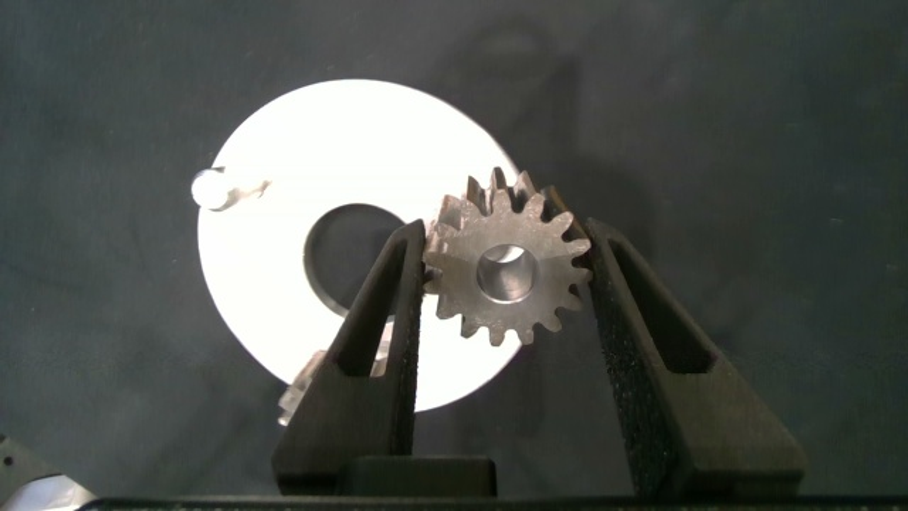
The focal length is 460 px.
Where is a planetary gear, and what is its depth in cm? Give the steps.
Pixel: (507, 273)
Opposite edges: (441, 207), (555, 310)
Size in pixels = sqrt((555 - 441)^2 + (310 - 207)^2) = 154 px
Actual size ≈ 3.7 cm
Distance from the camera = focal length * actual size / size in pixels = 460 * 3.7 / 154 = 11.1 cm
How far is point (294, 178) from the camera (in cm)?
16.8
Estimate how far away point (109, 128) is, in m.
0.182
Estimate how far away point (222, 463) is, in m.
0.233
